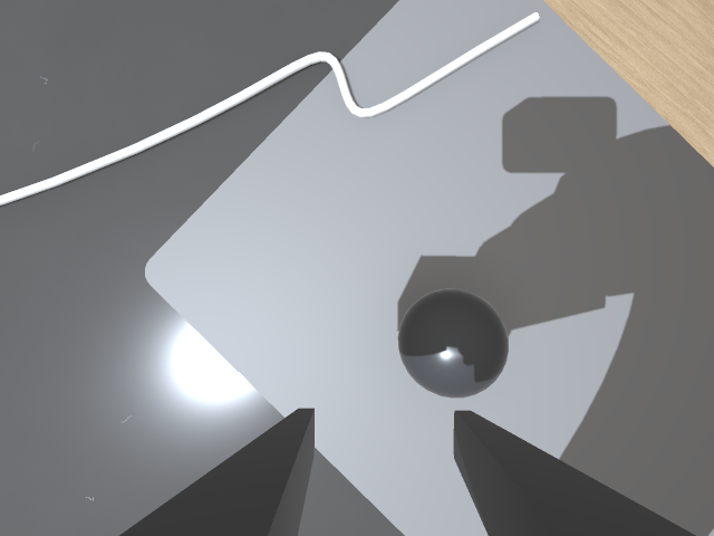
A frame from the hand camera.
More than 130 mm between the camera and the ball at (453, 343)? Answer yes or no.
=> yes
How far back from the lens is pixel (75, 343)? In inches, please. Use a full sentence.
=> Along the camera's viewing axis, pixel (75, 343) is 8.9 in out.
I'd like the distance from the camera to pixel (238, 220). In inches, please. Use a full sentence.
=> Pixel (238, 220) is at a depth of 8.8 in.
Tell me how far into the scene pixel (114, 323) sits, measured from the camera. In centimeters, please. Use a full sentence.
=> In this image, the depth of pixel (114, 323) is roughly 22.5 cm.
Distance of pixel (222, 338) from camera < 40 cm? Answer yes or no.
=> yes
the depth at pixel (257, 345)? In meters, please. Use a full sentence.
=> The distance from the camera to pixel (257, 345) is 0.223 m.
